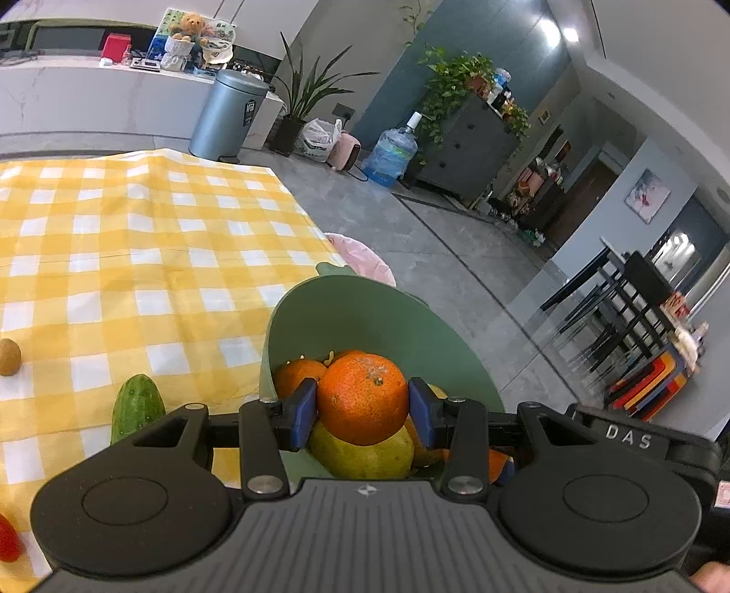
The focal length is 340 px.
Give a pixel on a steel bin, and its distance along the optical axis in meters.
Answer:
(228, 114), 1.164 meters

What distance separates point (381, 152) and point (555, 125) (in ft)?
9.653

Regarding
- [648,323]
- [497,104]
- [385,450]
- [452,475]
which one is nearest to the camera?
[452,475]

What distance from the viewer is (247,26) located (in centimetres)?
120.9

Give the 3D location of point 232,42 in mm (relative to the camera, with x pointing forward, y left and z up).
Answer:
(1200, 651, 1272)

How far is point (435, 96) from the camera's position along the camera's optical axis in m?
2.140

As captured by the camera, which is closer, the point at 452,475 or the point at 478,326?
the point at 452,475

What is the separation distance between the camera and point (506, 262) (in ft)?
8.891

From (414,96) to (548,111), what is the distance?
7.029 ft

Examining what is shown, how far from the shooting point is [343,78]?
1.751 meters

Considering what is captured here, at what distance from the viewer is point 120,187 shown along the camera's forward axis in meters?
0.294

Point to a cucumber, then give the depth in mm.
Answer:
(137, 406), 149 mm

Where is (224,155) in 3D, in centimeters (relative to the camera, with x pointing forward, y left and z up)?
(130.3, 62.2, 65.2)

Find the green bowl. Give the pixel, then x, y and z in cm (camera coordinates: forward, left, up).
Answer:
(388,315), at (29.6, -1.9, -1.0)

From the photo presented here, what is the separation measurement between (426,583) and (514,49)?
334.9 cm

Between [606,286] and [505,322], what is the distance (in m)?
1.281

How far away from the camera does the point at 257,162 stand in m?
1.516

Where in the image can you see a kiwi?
(9,356)

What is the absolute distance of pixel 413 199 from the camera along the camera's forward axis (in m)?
2.438

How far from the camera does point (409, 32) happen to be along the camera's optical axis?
1.688 meters

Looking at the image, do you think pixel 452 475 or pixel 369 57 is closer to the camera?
pixel 452 475

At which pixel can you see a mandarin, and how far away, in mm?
(363, 399), 126 mm

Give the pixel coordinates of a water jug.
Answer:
[391,155]
